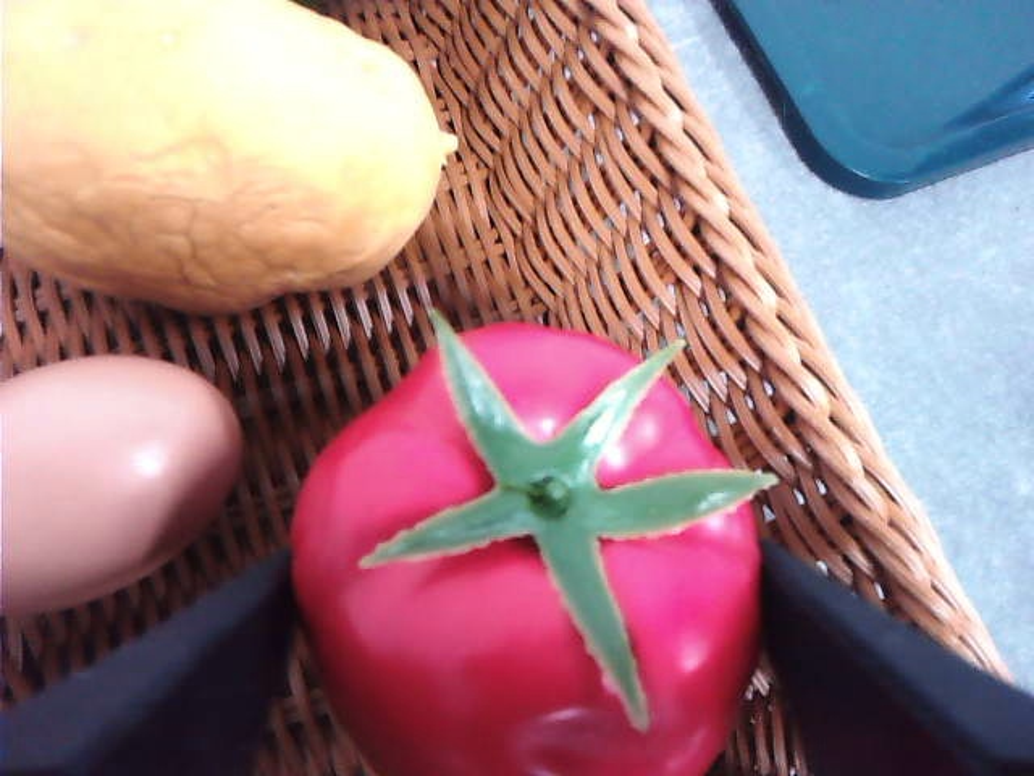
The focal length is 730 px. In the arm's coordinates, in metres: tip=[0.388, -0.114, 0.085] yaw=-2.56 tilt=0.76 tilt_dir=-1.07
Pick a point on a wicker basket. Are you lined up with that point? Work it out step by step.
Wicker basket: at (743, 290)
Where the gripper would land if it went straight down: (535, 565)
Error right in the image ≈ 0.039 m
Error up in the image ≈ 0.051 m
Image right, in the arm's axes = (cos(yaw), sin(yaw)) = (cos(-2.56), sin(-2.56)) = (-0.836, -0.549)
Image up, in the arm's axes = (-sin(yaw), cos(yaw)) = (0.549, -0.836)
Move = error right × image right + error up × image up = 0.039 × (-0.836, -0.549) + 0.051 × (0.549, -0.836) = (-0.005, -0.064) m
Goal = tip + move = (0.388, -0.114) + (-0.005, -0.064) = (0.383, -0.178) m
Length of the move = √((-0.005)² + (-0.064)²) = 0.064 m
Lined up (within 0.02 m)? 0.064 ≥ 0.02, so no
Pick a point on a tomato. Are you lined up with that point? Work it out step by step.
Tomato: at (533, 647)
Where the gripper would land if it went straight down: (535, 565)
Error right in the image ≈ -0.003 m
Error up in the image ≈ -0.015 m
Image right, in the arm's axes = (cos(yaw), sin(yaw)) = (cos(-2.56), sin(-2.56)) = (-0.836, -0.549)
Image up, in the arm's axes = (-sin(yaw), cos(yaw)) = (0.549, -0.836)
Move = error right × image right + error up × image up = -0.003 × (-0.836, -0.549) + (-0.015) × (0.549, -0.836) = (-0.006, 0.014) m
Goal = tip + move = (0.388, -0.114) + (-0.006, 0.014) = (0.382, -0.100) m
Length of the move = √((-0.006)² + 0.014²) = 0.015 m
Lined up (within 0.02 m)? 0.015 < 0.02, so yes
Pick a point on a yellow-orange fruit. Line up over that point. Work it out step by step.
Yellow-orange fruit: at (194, 146)
Where the gripper would land if it went straight down: (535, 565)
Error right in the image ≈ -0.061 m
Error up in the image ≈ 0.070 m
Image right, in the arm's axes = (cos(yaw), sin(yaw)) = (cos(-2.56), sin(-2.56)) = (-0.836, -0.549)
Image up, in the arm's axes = (-sin(yaw), cos(yaw)) = (0.549, -0.836)
Move = error right × image right + error up × image up = -0.061 × (-0.836, -0.549) + 0.070 × (0.549, -0.836) = (0.089, -0.025) m
Goal = tip + move = (0.388, -0.114) + (0.089, -0.025) = (0.477, -0.139) m
Length of the move = √(0.089² + (-0.025)²) = 0.092 m
Lined up before moving (within 0.02 m)? 0.092 ≥ 0.02, so no
